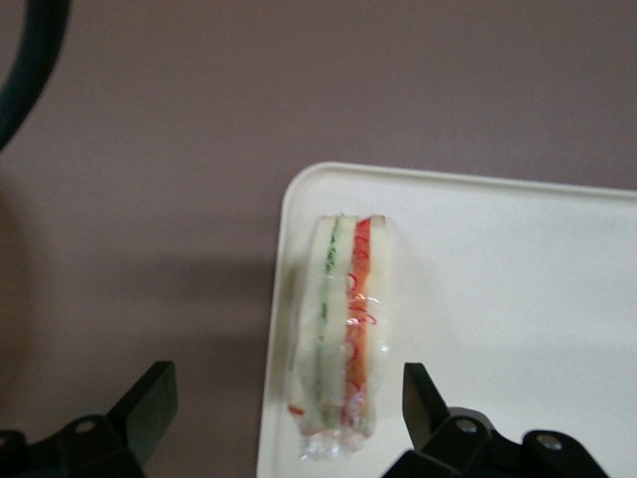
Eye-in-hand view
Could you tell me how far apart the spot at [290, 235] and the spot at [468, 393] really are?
17.6 cm

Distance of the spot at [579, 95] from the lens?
27.0 cm

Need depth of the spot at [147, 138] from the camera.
29.6 cm

